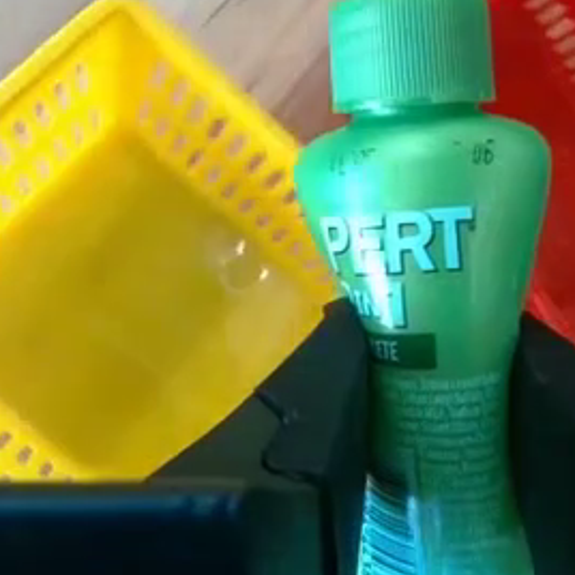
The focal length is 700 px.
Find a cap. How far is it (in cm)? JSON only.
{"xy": [408, 31], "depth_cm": 8.2}
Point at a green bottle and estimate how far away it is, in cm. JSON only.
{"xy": [421, 183], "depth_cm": 8.0}
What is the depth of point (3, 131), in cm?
15.3
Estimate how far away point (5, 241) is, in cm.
18.9
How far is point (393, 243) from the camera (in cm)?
8.1
